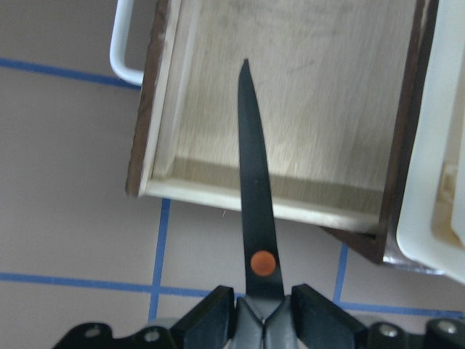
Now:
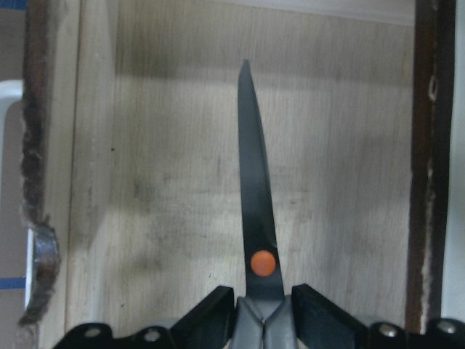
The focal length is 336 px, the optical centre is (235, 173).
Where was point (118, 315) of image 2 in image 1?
[196, 78]
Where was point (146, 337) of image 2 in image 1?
on the gripper
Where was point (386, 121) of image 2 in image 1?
out of view
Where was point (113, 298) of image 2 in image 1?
[194, 65]
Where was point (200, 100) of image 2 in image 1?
out of view
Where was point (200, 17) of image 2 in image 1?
out of view
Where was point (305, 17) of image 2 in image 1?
out of view
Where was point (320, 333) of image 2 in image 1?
on the gripper
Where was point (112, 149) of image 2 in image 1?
out of view
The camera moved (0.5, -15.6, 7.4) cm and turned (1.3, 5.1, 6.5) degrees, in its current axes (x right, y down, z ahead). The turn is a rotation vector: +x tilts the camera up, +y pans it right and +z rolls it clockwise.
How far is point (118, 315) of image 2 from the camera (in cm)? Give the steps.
In image 1: (196, 78)
Lens distortion: small
Corrected for the turn = (196, 78) rotated by (-1.3, -5.1, -6.5) degrees = (155, 92)
Disparity in y = 92 − 315 = -223 px
Pixels from centre = 92 − 173 = -81 px
Depth = (focal length × move down − pixels from centre × move ahead) / disparity = (336 × (-15.6) − (-81) × 7.4) / (-223) = (-5241.6 − (-599.4)) / (-223) = -4642.2 / (-223) = 20.8 cm
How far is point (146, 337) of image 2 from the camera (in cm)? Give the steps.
In image 1: it moves with the camera, so can't triangulate
Depth ≈ 10.4 cm
